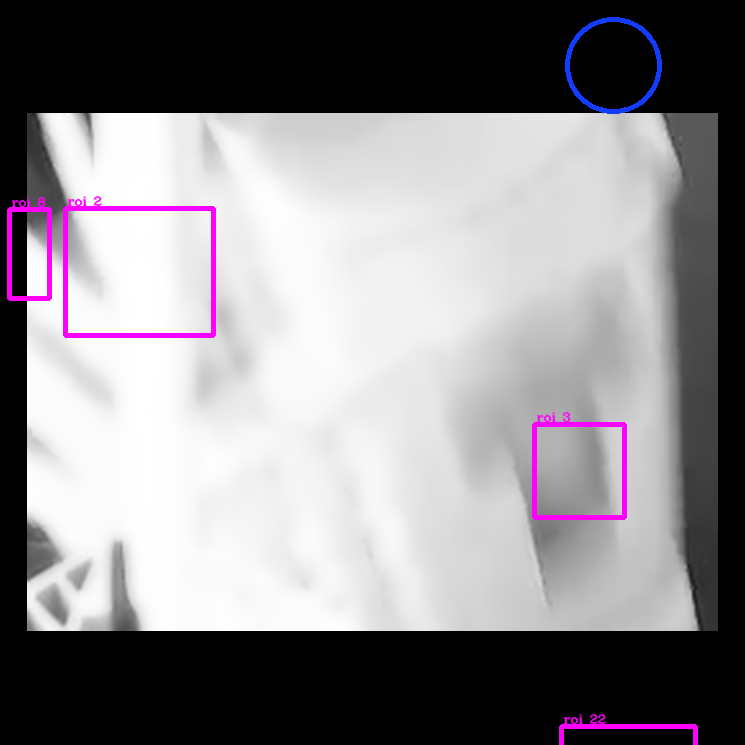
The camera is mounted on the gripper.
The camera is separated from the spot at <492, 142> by 22.6 centimeters.
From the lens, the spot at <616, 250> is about 24.6 centimeters away.
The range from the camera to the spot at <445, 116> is 22.5 centimeters.
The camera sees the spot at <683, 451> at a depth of 32.7 centimeters.
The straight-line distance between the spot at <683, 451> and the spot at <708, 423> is 1.1 centimeters.
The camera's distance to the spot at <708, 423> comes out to 33.0 centimeters.
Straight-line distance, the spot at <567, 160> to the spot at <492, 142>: 1.5 centimeters.
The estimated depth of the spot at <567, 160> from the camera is 23.0 centimeters.
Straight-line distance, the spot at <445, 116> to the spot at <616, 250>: 4.8 centimeters.
